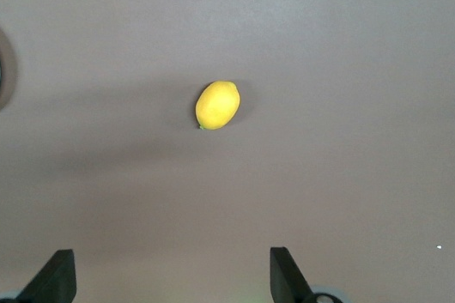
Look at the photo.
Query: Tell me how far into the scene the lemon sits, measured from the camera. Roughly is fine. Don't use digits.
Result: twenty inches
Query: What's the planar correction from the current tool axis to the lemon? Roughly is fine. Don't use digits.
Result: right two inches, then up two inches
